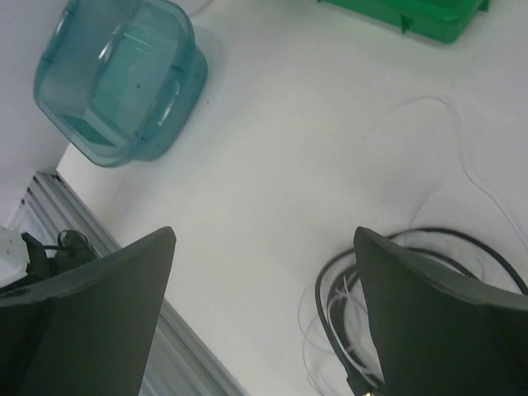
TCP lateral offset to the green tray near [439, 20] (millimetres; use signs: + is right)	+158
jaw tips to the green tray forward along the gripper's axis (millimetres)	228
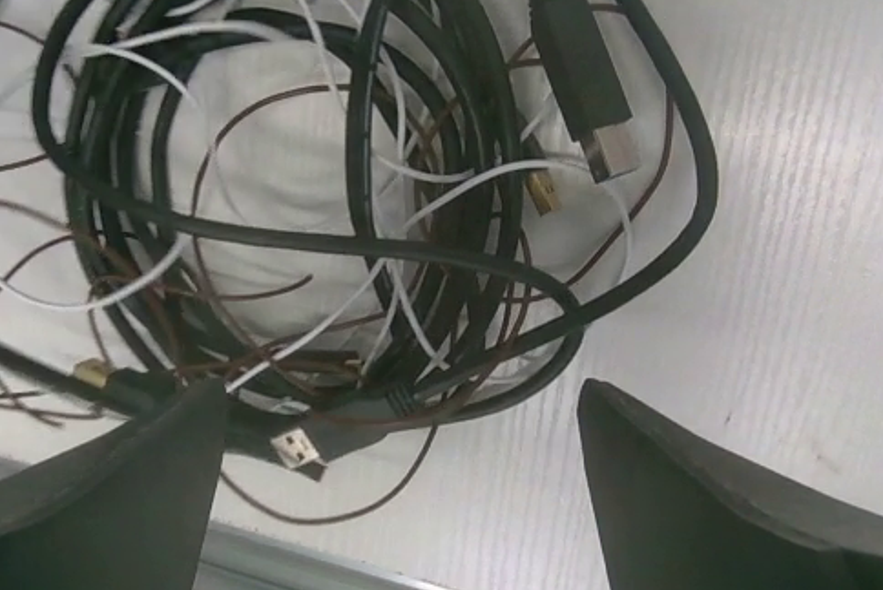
TCP lateral offset to the black USB plug near [570, 39] (millimetres; count right as positive)	+43
jaw tips to the black USB plug near [570, 39] forward along the gripper's axis (millimetres)	84
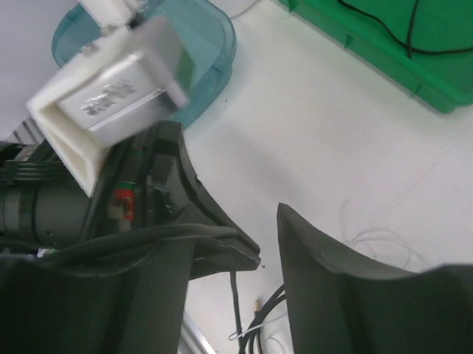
TCP lateral offset to the green tray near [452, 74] (millimetres; positive means right)	+291
jaw tips to the green tray forward along the gripper's axis (millimetres)	275
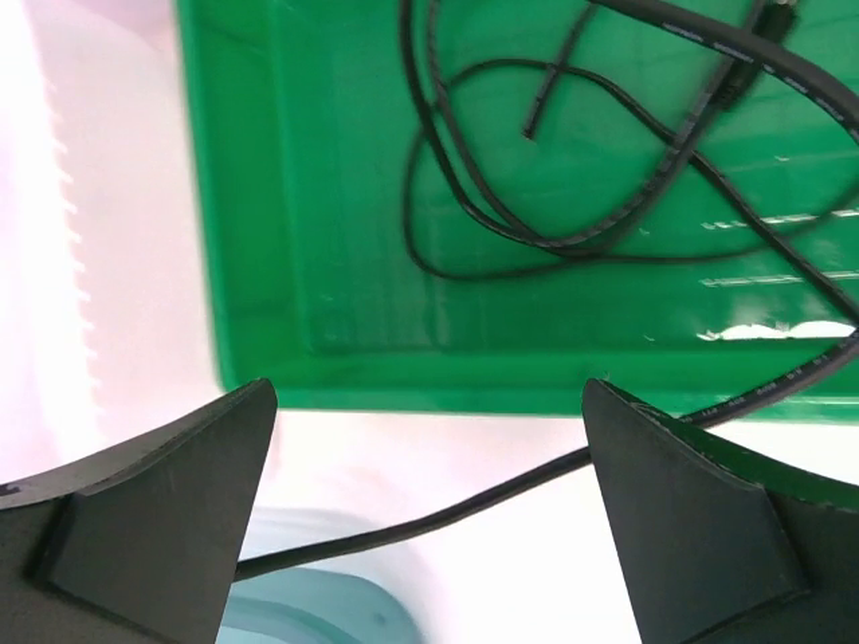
TCP lateral offset to the green tray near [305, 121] (millimetres; positive means right)	-74
jaw tips to the green tray forward along the gripper's axis (millimetres)	210
